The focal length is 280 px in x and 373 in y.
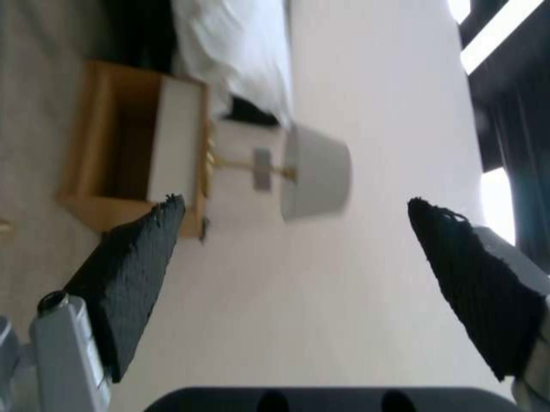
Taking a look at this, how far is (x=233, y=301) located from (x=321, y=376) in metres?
0.506

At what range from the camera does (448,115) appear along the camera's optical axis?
1.932 m

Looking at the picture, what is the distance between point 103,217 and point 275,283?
0.771 m

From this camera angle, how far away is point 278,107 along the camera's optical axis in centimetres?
149.8

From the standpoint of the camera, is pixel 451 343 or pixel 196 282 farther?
pixel 451 343

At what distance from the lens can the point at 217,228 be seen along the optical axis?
4.445 feet

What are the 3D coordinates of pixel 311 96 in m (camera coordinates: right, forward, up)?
(0.213, 1.641, 0.491)

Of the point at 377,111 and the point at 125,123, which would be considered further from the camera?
the point at 377,111

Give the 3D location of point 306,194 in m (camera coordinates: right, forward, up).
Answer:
(0.130, 1.152, 0.039)

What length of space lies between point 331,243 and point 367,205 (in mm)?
295

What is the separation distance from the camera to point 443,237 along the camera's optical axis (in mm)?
101

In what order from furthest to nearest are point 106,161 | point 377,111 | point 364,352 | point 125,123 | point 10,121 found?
point 377,111, point 364,352, point 125,123, point 106,161, point 10,121

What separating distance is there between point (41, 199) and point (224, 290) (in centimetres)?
73.3

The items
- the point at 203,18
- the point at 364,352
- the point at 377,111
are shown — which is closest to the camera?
the point at 203,18

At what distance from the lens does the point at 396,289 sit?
1.522 meters

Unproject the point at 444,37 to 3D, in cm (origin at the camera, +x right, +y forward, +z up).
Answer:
(128.3, 208.1, 96.3)

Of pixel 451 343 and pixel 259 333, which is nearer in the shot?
pixel 259 333

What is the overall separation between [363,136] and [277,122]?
54.3cm

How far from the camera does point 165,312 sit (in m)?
1.207

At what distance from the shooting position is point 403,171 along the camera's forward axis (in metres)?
1.708

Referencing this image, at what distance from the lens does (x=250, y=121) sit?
4.999 ft

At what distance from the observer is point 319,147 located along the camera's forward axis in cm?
115.1

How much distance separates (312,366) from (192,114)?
1012 millimetres
